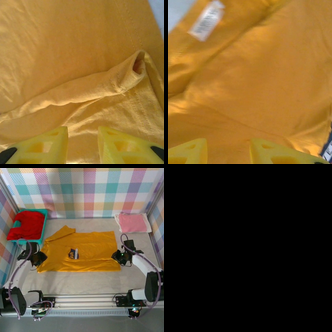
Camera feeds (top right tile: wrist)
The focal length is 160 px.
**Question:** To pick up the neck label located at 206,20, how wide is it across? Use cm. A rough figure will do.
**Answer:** 2 centimetres.

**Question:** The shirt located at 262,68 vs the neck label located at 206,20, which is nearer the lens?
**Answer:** The neck label.

